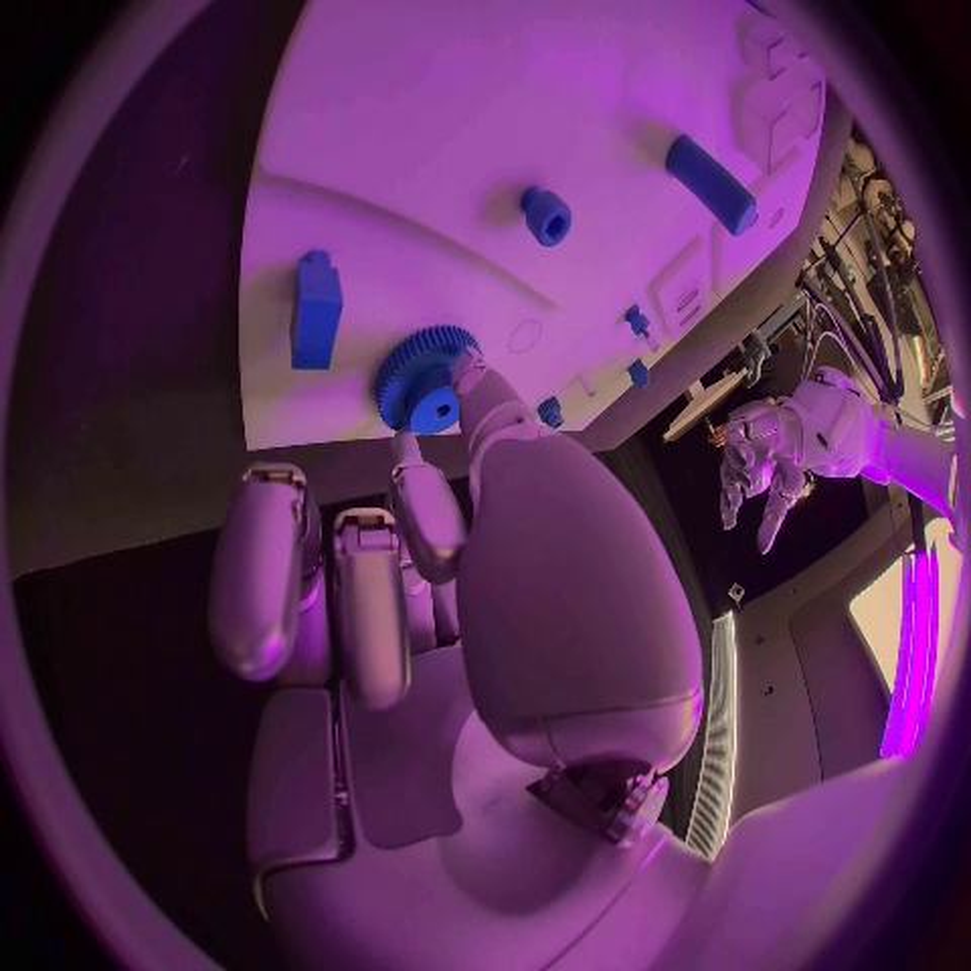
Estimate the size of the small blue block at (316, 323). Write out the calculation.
Real span: about 3.0 cm
Edge pixels: (316, 251), (316, 369)
Span in pixels = 369 - 251 = 118 px
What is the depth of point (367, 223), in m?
0.07
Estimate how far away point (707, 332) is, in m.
0.29
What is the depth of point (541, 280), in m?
0.11
